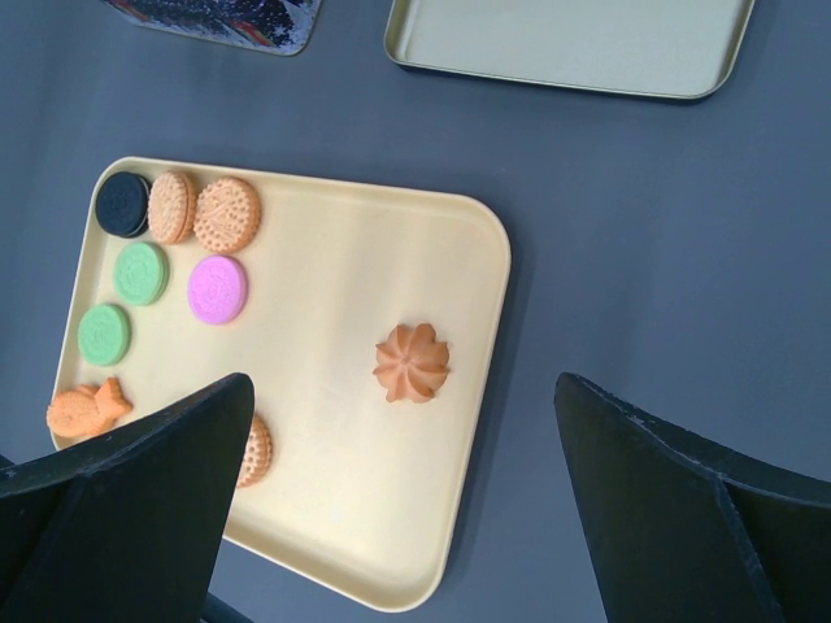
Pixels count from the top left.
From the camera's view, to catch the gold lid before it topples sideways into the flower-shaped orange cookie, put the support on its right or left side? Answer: left
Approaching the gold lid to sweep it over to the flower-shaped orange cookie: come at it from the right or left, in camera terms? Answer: right
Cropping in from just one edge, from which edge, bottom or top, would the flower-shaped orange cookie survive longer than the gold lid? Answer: top
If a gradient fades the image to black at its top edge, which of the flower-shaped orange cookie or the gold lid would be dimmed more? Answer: the gold lid
